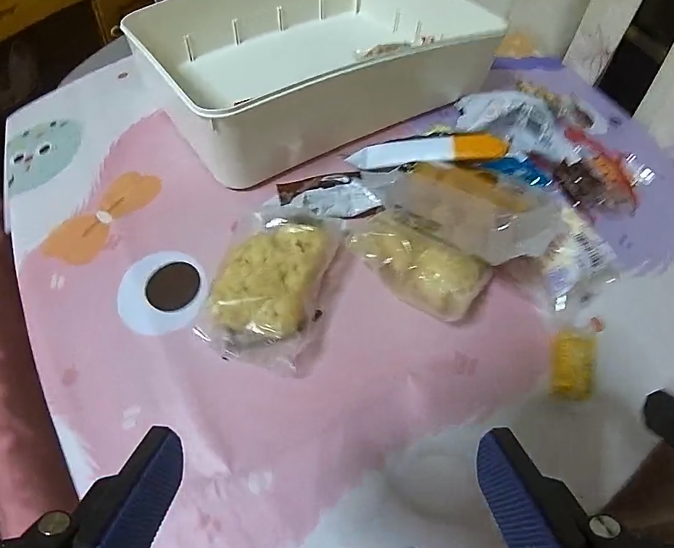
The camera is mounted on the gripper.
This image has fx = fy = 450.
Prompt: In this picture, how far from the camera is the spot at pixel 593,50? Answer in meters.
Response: 0.448

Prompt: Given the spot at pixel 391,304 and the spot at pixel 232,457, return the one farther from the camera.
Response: spot at pixel 391,304

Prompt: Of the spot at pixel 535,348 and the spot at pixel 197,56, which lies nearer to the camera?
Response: spot at pixel 535,348

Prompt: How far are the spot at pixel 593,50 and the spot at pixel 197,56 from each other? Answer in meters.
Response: 0.481

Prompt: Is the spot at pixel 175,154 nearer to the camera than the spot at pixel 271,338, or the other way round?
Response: spot at pixel 271,338

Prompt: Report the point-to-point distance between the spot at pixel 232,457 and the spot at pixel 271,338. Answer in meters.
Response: 0.074

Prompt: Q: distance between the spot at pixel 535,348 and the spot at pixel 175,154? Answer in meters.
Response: 0.329

